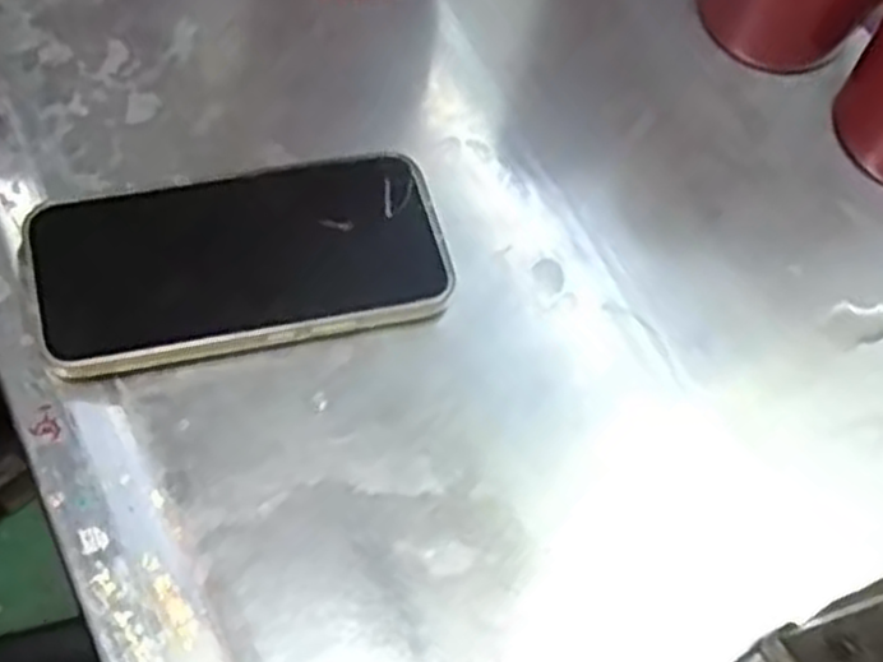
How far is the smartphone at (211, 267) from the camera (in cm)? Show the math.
Edge pixels: (33, 300), (442, 234)
True size across the view ≈ 16.0 cm
Apparent size = √((442 - 33)² + (300 - 234)²) = 414 px
Focal length ≈ 990 px
Depth = focal length · true size / apparent size = 990 · 16.0 / 414 = 38.3 cm
